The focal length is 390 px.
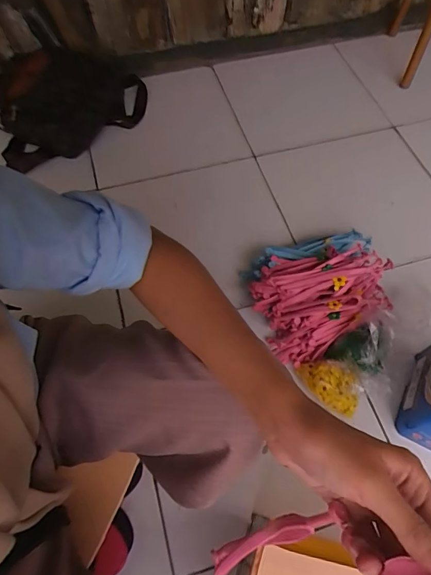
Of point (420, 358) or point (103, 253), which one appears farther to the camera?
point (420, 358)

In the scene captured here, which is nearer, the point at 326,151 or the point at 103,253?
the point at 103,253

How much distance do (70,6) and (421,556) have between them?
1.164 meters

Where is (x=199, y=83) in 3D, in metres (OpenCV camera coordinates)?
(-0.044, -0.558, 1.069)

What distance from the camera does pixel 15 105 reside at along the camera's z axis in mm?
888

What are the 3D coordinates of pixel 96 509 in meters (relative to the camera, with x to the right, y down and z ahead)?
(-0.157, 0.294, 0.521)

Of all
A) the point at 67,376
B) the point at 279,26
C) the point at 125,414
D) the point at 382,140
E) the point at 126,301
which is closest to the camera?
the point at 125,414

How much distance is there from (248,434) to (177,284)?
5.20 inches

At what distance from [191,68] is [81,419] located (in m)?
1.004

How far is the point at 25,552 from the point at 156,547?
0.855 feet

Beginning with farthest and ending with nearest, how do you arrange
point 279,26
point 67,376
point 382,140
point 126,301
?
point 279,26 → point 382,140 → point 126,301 → point 67,376

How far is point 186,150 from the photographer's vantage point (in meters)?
0.952

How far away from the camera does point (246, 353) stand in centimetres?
27.7

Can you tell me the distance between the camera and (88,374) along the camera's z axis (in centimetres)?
37.7

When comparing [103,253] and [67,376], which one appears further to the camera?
[67,376]

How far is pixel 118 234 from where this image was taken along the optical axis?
30.7cm

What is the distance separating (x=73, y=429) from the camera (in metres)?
0.426

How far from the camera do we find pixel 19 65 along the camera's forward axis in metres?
0.936

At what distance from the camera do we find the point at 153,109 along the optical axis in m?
1.017

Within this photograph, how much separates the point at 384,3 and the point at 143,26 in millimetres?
702

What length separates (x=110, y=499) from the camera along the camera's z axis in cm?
53.0

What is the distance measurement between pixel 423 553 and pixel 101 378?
27.6 cm

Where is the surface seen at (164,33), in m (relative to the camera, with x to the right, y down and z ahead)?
(-0.132, -0.655, 1.011)
